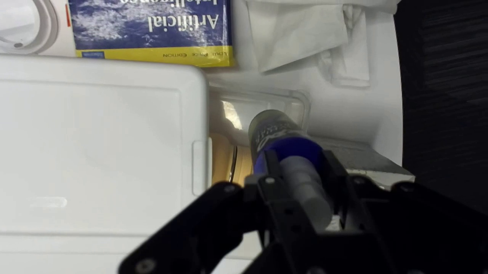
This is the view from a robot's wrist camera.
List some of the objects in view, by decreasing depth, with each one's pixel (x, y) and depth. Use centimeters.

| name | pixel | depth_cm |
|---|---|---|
| clear plastic container | [232, 107] | 39.0 |
| white round device | [27, 26] | 34.3 |
| white paper napkin | [284, 32] | 33.6 |
| tan object | [232, 163] | 33.0 |
| blue and yellow book | [197, 32] | 32.8 |

